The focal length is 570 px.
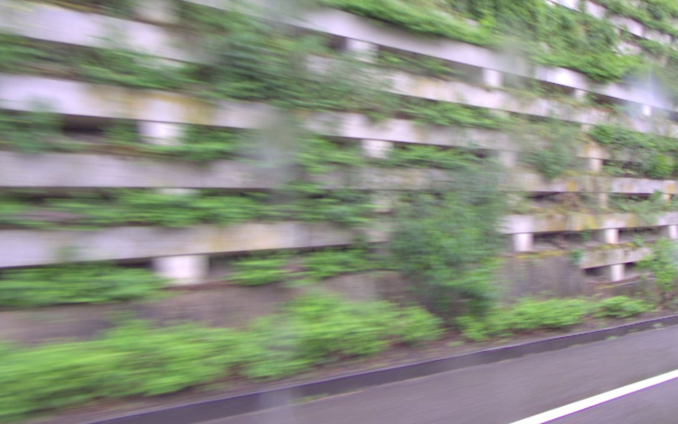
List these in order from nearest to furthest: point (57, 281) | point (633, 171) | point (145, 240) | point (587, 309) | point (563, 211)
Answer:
point (57, 281)
point (145, 240)
point (587, 309)
point (563, 211)
point (633, 171)

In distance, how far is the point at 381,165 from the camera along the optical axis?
6.54m

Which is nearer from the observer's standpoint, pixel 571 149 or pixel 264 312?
pixel 264 312

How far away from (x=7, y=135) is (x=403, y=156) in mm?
3849

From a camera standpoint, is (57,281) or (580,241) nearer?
(57,281)

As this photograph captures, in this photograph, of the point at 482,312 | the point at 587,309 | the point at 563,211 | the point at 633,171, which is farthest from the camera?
the point at 633,171

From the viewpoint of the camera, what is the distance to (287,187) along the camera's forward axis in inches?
235

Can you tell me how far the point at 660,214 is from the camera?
10.1 metres

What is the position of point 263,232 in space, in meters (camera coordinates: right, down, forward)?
(-0.71, 0.19, 5.67)

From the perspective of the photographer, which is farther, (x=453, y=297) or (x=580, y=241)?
(x=580, y=241)

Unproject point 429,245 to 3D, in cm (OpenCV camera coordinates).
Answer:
(103, 36, 635)

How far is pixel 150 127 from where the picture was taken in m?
5.44

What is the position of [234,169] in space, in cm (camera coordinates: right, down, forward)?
(-98, -39, 569)

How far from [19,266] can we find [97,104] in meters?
1.40

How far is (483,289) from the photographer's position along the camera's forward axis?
19.1ft

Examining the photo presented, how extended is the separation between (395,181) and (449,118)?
4.02ft

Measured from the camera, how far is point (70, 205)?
15.6ft

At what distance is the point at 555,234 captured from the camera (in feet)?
28.4

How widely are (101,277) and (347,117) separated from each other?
9.79 ft

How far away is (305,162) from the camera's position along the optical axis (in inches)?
234

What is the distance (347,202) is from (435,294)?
1.35m

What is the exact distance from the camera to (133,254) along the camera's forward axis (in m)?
5.05

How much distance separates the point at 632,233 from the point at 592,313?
3413 mm
